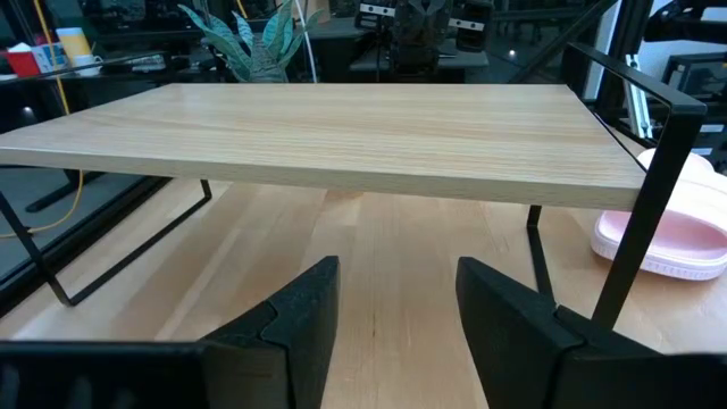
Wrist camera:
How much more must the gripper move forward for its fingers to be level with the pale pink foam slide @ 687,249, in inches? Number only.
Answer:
7.5
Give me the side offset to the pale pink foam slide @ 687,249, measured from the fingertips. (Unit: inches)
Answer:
right 10.6
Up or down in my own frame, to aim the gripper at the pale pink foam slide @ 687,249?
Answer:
down
